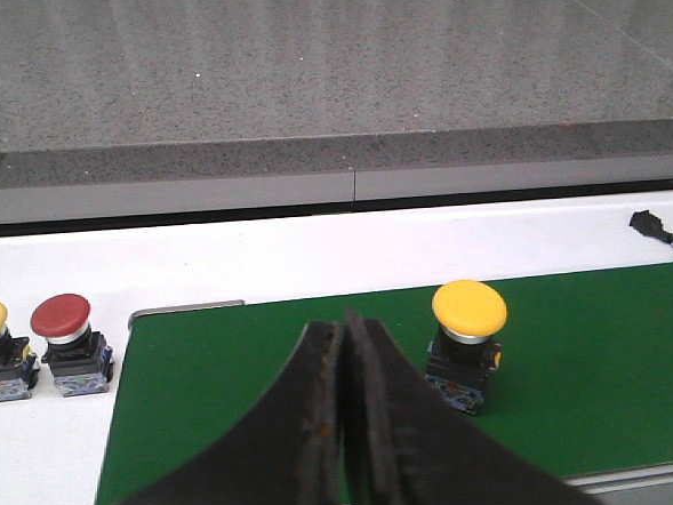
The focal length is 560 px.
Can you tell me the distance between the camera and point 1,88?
0.604m

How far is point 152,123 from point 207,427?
0.330 metres

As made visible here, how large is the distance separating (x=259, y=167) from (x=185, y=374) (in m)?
0.246

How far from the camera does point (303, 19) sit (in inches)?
30.13

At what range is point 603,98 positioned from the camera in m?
0.579

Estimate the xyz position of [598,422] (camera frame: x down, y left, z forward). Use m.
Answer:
(0.097, -0.150, 0.327)

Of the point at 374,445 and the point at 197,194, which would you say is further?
the point at 197,194

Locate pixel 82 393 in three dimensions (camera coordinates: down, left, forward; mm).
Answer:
(105, 190, 429)

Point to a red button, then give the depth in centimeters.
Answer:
(70, 343), 39.4 centimeters

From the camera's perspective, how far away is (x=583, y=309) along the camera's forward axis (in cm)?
39.6

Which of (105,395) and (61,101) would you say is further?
(61,101)

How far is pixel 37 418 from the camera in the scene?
0.416 meters

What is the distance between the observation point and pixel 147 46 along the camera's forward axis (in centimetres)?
69.4

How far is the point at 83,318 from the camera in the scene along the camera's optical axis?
0.392 m

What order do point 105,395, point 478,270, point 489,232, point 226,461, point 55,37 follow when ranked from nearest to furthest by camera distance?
1. point 226,461
2. point 105,395
3. point 478,270
4. point 489,232
5. point 55,37

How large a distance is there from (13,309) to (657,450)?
1.626ft

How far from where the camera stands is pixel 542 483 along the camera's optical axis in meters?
0.063

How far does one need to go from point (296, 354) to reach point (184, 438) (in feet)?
0.833
